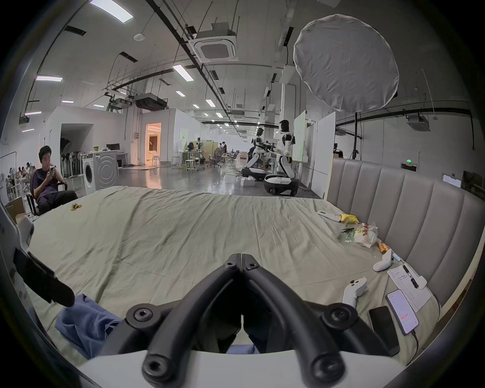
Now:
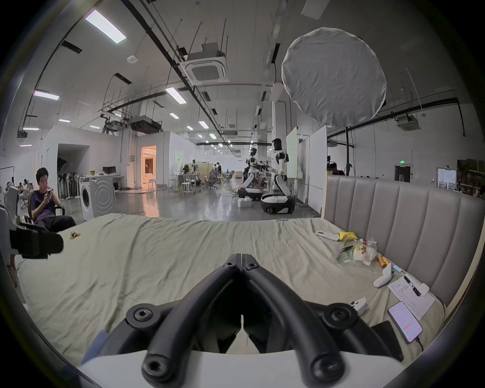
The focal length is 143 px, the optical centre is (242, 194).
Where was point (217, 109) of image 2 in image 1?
[225, 88]
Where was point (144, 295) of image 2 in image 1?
[140, 259]
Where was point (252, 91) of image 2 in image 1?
[262, 72]
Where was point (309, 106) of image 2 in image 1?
[319, 88]
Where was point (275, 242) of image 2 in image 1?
[277, 216]
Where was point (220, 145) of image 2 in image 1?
[226, 124]
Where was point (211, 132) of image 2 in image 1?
[217, 111]
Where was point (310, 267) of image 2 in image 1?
[311, 243]
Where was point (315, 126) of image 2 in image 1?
[324, 113]
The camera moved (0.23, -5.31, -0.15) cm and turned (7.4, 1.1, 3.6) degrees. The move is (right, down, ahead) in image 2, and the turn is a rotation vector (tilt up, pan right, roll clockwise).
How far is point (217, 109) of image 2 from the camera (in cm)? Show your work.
Same point in image 1: (225, 88)
Lens distortion: too large to triangulate
Depth by eye ≈ 700.0 cm
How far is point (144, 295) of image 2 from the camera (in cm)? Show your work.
Same point in image 1: (140, 259)
Lens distortion: too large to triangulate
Depth by eye ≈ 29.4 cm
